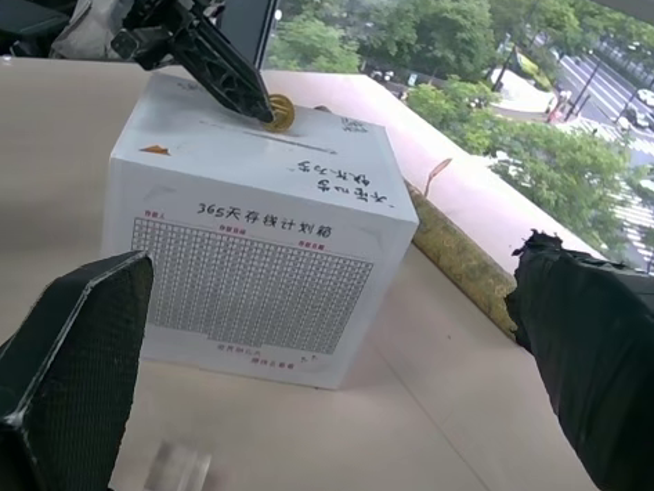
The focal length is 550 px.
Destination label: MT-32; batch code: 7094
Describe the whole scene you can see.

A white box printed with Chinese text and a grid of numbers sits on a pale surface, with a black robotic gripper holding a round gold-coloured piece at its top. Two dark gripper fingers frame the view at the left and right. Through a window behind, there are green trees and a street with road markings.

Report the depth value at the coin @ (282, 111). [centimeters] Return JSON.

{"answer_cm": 34.2}

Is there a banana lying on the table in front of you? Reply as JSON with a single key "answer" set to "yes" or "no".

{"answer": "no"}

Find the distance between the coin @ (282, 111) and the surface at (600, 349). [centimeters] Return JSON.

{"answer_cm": 28.8}

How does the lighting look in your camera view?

Daylight comes in from outside, with the view through the window looking bright and a little washed out.

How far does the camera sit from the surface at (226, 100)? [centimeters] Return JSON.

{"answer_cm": 32.9}

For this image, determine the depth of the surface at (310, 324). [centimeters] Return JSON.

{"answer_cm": 34.0}

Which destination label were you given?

The label is MT-32.

